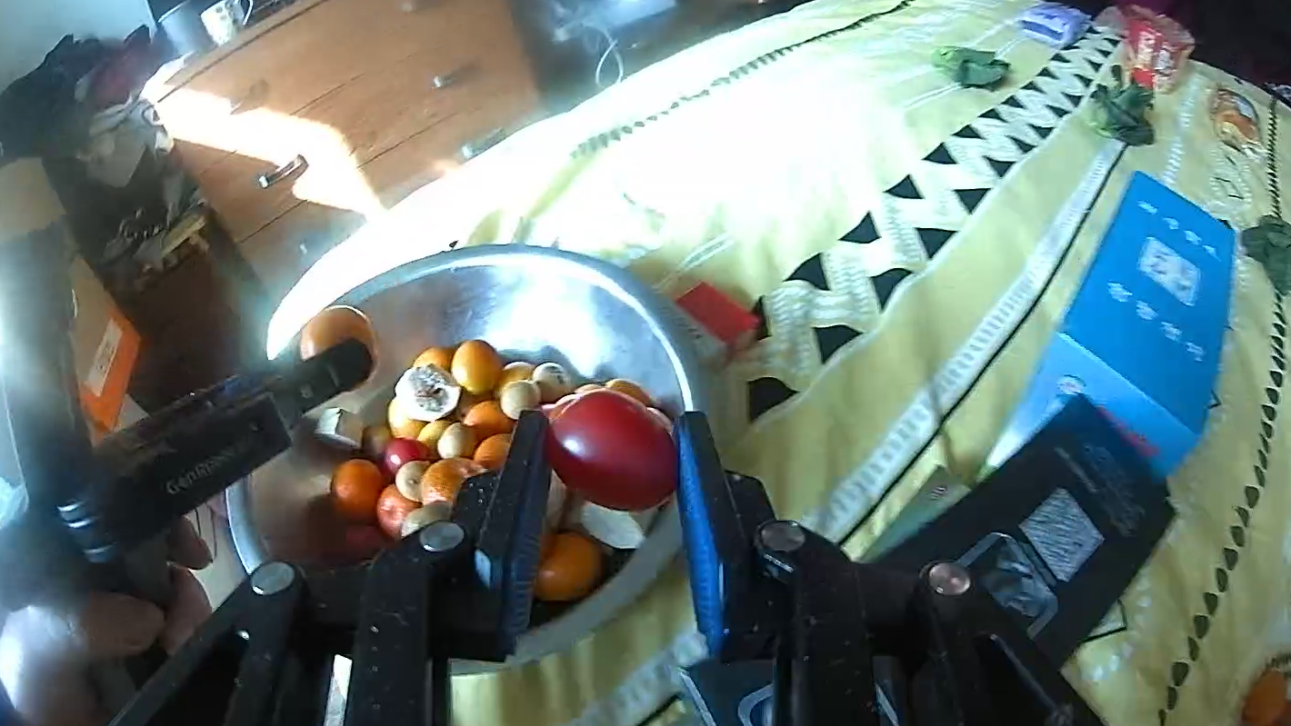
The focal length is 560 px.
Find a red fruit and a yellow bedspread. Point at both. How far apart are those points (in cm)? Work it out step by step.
Red fruit: at (610, 448), depth ≈ 11.0 cm
Yellow bedspread: at (908, 226), depth ≈ 41.1 cm
Gap across the image ≈ 26.6 cm
Depth gap = 41.1 - 11.0 = 30.1 cm
Total distance = sqrt(gap across the image^2 + depth gap^2) = sqrt(26.6^2 + 30.1^2) = 40.2 cm
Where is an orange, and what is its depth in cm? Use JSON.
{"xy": [357, 481], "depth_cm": 30.0}
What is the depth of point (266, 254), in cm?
104.5
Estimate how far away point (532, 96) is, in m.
1.222
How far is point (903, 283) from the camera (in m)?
0.371
